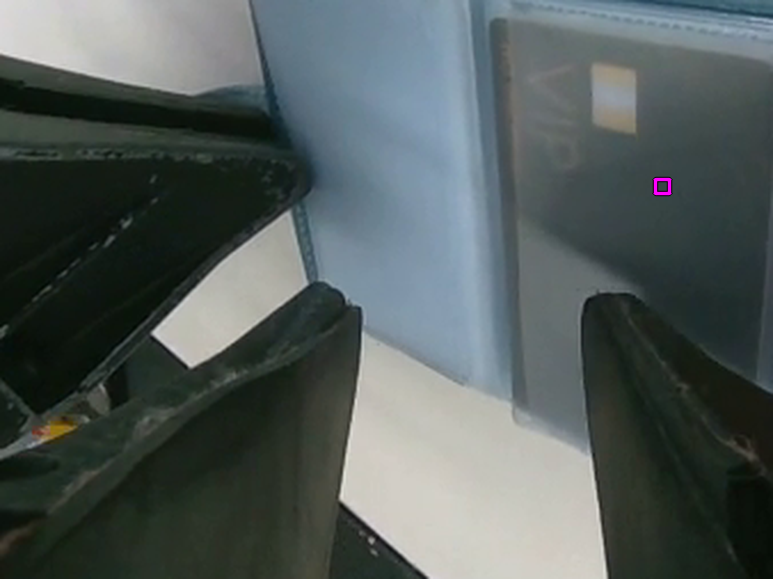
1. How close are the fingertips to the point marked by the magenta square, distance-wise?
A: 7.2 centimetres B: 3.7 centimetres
B
